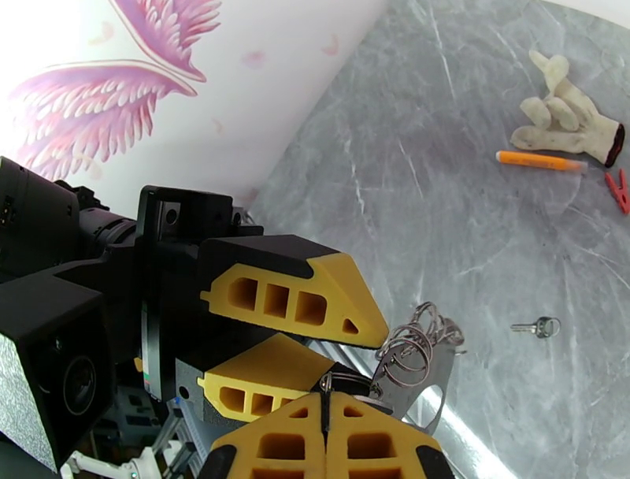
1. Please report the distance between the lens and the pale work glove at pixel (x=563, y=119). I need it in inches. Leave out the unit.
12.0
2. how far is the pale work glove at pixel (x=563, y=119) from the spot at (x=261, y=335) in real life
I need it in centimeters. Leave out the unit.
41.3
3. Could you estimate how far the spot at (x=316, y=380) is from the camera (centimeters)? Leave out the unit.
12.1
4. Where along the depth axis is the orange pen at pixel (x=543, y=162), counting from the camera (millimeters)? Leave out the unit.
334
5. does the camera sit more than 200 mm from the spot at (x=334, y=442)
No
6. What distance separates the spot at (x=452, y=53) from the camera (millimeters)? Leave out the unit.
485
